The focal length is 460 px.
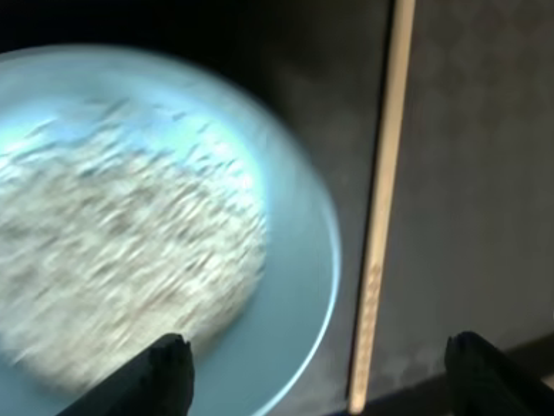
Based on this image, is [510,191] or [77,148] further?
[510,191]

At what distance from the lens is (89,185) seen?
0.478ft

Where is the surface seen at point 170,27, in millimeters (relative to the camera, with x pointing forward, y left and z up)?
(145, 33, 56)

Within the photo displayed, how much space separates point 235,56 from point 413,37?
6.4cm

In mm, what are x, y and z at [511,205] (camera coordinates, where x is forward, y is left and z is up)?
(194, -103, 1)

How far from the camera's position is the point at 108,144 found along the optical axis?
144mm

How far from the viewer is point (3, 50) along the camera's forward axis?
139 millimetres

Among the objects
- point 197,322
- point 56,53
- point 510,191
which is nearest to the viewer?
point 56,53

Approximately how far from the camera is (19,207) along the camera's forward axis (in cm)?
14.3

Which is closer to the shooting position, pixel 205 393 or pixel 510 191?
pixel 205 393

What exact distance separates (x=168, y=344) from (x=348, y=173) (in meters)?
0.10

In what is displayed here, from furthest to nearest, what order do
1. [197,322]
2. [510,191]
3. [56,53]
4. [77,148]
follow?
[510,191] → [197,322] → [77,148] → [56,53]

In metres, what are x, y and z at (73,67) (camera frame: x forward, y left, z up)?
(0.117, 0.050, 0.035)

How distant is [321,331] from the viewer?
0.450 ft

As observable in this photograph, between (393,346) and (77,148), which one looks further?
(393,346)

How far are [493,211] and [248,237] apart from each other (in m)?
0.11

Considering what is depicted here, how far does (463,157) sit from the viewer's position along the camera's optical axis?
18.1 cm

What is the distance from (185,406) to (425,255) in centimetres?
12.7

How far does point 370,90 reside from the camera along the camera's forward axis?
0.16m

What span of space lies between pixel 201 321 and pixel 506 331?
149mm

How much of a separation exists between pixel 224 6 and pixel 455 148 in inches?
4.01

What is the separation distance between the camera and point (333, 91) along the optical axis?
16.2 cm

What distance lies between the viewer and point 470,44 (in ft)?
0.54
